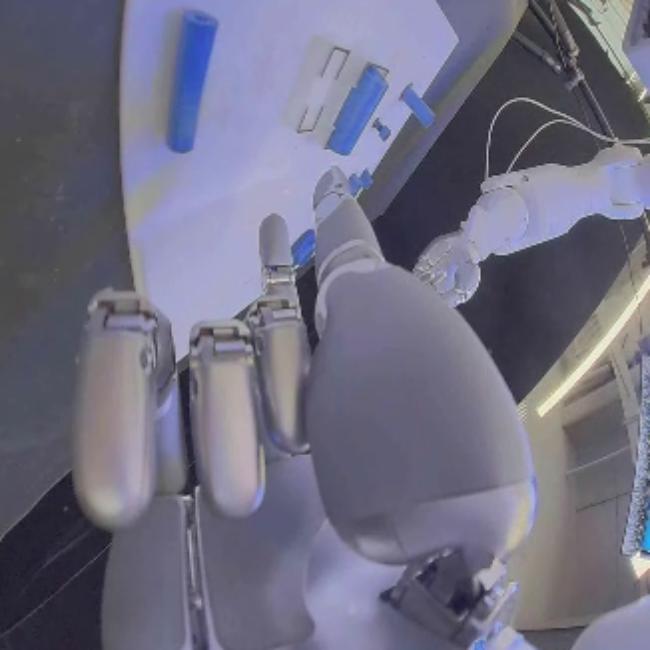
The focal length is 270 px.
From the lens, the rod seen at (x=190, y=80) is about 3.2 inches away.
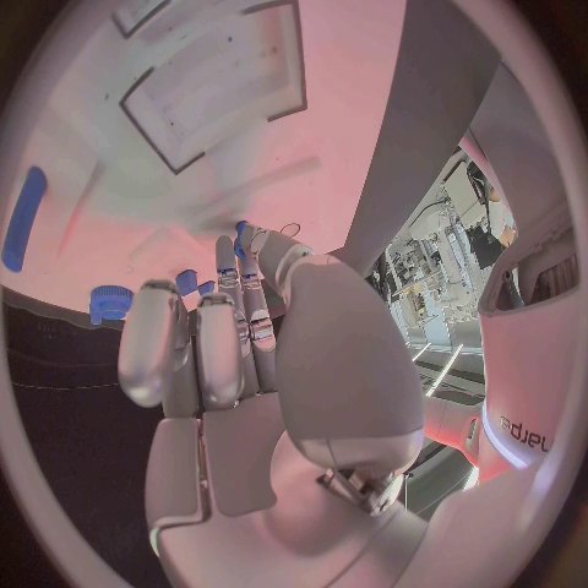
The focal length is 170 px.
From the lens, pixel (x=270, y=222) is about 5.6 inches away.
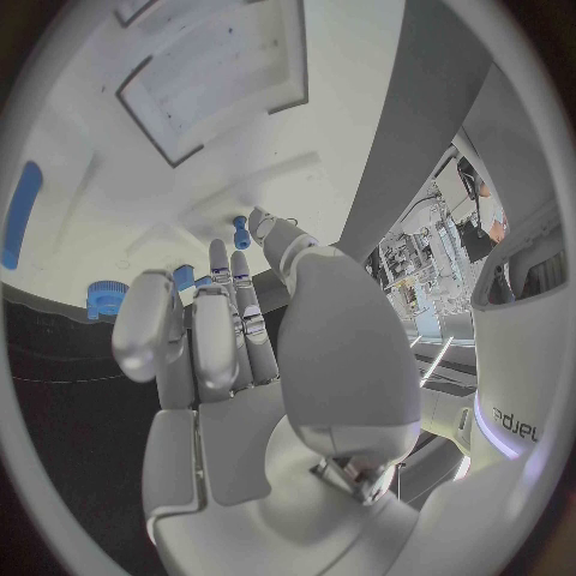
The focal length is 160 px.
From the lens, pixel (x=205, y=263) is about 6.5 inches away.
